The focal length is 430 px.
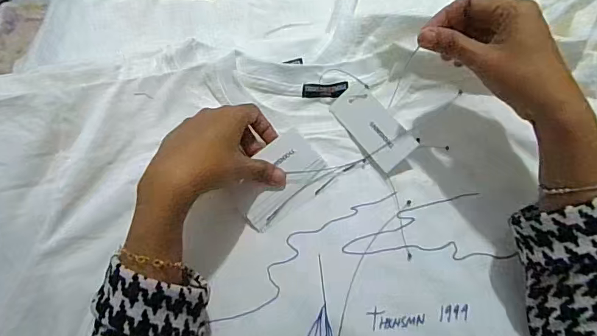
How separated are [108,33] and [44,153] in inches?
6.43

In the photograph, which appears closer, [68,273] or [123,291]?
[123,291]

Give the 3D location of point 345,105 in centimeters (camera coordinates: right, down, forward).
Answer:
(4.6, -6.2, 41.9)

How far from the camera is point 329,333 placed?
1.147 feet

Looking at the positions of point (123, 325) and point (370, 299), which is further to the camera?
point (370, 299)

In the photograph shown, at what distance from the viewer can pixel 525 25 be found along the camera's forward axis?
1.008 feet

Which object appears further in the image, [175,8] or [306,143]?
[175,8]

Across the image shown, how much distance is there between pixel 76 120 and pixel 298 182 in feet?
0.69

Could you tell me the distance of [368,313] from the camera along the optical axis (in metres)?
0.35

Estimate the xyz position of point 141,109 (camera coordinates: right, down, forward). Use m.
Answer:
(-0.154, -0.057, 0.422)

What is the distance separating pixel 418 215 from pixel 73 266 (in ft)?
0.99

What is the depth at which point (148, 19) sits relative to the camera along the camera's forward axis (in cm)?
48.4

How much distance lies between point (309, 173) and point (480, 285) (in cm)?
17.8

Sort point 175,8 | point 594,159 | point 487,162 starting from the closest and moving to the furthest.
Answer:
point 594,159 < point 487,162 < point 175,8

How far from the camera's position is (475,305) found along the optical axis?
356 mm

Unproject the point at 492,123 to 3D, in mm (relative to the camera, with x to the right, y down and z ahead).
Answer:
(182, -41, 403)

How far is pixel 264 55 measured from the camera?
43.7cm

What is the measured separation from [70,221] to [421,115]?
1.104 ft

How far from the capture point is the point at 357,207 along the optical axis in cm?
39.0

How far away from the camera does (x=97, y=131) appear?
0.40 m

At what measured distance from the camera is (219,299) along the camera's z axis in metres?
0.37

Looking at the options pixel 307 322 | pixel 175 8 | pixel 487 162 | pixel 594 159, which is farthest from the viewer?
pixel 175 8

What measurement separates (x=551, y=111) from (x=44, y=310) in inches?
16.31
